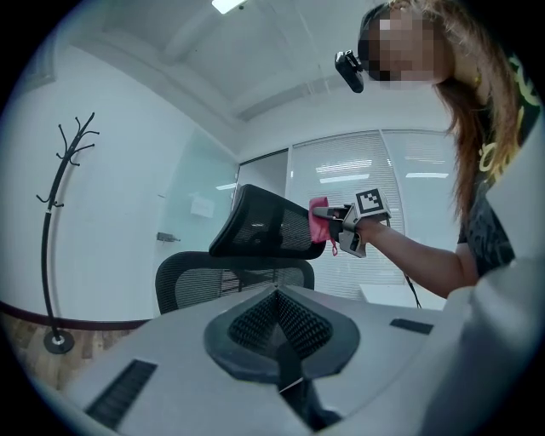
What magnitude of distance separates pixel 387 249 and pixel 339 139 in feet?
5.007

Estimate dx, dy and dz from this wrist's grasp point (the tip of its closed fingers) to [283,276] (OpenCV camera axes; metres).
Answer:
(0.018, 0.124, 0.273)

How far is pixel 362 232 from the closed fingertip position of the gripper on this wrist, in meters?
0.254

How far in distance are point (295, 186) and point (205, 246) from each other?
4.185 feet

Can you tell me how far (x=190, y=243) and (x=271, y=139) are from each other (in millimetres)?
1793

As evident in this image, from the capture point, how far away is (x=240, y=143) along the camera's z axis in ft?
6.965

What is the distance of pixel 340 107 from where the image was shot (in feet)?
4.333

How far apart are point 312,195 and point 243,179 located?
1145 millimetres

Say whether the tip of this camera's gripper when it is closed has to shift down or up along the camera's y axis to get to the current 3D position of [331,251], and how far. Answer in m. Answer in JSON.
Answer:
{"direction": "down", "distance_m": 0.230}

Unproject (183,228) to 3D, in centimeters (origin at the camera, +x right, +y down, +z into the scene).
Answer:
(-98.9, 9.8, 123.0)

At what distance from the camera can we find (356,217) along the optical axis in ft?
0.853

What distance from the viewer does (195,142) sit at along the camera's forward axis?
1.333 metres

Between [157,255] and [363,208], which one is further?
[157,255]

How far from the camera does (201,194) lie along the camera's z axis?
1.430 meters

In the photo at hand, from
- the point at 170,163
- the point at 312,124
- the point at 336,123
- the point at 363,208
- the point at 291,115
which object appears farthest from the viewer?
the point at 291,115

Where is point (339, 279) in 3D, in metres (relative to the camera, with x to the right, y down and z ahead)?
(0.553, 0.516, 0.979)

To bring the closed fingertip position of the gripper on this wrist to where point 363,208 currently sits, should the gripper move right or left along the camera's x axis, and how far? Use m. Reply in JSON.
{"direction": "right", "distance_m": 0.186}

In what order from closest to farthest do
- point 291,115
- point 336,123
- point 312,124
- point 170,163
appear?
point 170,163, point 336,123, point 312,124, point 291,115

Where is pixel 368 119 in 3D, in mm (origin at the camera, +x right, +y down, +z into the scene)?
(1125, -1206, 1112)

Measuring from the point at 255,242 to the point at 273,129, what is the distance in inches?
83.79

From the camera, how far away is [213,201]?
157.9 centimetres

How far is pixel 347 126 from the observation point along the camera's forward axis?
1229mm

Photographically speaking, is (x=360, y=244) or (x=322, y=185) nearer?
(x=360, y=244)

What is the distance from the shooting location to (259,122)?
2.045m

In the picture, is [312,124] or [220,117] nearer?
[312,124]

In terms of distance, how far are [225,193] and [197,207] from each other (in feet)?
1.542

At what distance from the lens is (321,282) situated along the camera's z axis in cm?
104.3
